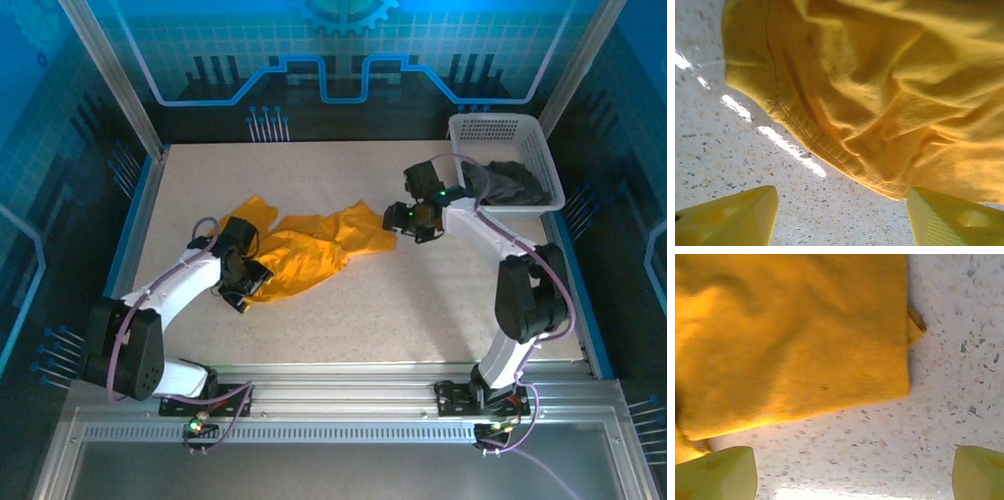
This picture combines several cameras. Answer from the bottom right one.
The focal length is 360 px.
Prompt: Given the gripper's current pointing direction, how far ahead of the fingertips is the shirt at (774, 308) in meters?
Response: 0.115

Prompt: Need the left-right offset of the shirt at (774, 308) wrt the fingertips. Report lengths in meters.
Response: left 0.043

